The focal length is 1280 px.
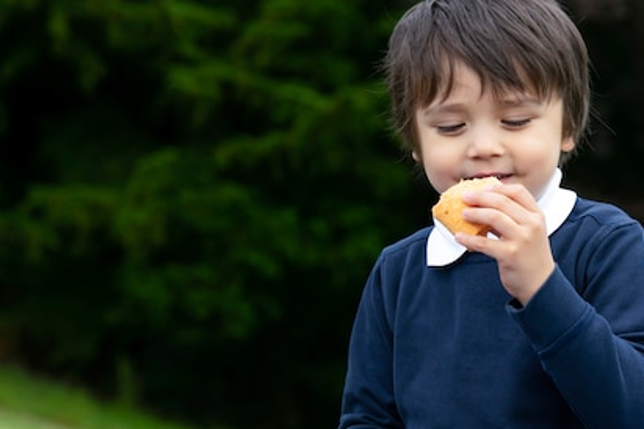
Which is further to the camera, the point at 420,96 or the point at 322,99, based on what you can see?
the point at 322,99

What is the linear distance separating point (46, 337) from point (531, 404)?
13230mm

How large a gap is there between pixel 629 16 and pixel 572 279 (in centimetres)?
1080

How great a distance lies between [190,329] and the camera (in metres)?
13.6

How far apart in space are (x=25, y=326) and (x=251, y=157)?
3.96 metres

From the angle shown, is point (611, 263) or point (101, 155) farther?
point (101, 155)

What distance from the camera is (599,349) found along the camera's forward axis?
93.4 inches

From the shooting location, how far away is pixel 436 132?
2795 mm

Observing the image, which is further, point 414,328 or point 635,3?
point 635,3

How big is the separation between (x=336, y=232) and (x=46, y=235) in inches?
122

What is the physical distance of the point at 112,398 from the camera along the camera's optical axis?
1528cm

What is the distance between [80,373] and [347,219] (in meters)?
4.29

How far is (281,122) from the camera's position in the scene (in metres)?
13.5

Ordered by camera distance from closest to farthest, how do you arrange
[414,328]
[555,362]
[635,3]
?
1. [555,362]
2. [414,328]
3. [635,3]

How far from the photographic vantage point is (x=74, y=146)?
14701mm

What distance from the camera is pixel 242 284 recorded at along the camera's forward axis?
13347 millimetres

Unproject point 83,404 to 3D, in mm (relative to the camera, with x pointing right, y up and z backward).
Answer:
(-2635, -2109, -14292)

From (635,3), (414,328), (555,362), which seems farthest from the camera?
(635,3)

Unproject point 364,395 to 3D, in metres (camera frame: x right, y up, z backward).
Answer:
(0.10, -0.42, -3.00)

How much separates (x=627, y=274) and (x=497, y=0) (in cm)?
69

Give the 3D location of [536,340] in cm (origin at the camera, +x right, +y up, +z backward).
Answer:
(40, -24, -240)

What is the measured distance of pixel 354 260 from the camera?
13.3 m

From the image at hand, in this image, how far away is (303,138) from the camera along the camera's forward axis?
13138 millimetres
